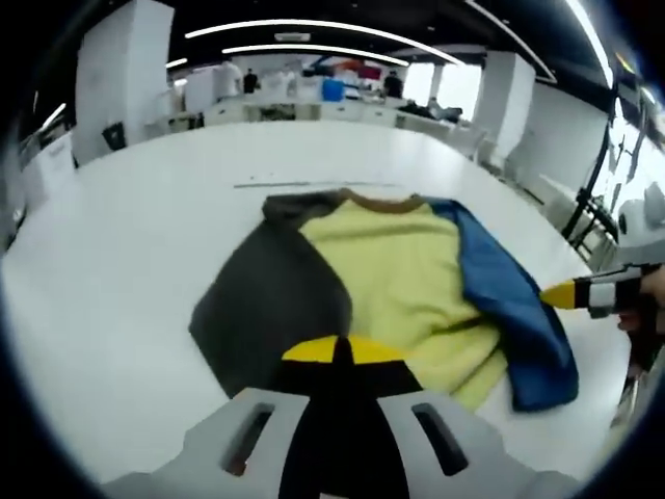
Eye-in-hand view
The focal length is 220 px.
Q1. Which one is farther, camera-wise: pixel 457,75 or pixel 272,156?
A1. Pixel 457,75 is more distant.

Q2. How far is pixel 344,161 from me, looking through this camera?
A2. 42.8 centimetres or so.

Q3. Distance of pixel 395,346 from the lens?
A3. I'd say 14.5 centimetres.

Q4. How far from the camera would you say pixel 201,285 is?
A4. It's about 16.7 centimetres away.

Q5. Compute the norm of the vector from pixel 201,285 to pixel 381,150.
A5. Best guess: 52.6 centimetres.

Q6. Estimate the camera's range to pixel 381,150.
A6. I'd estimate 54.0 centimetres.

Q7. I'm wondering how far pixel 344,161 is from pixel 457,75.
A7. About 556.5 centimetres.

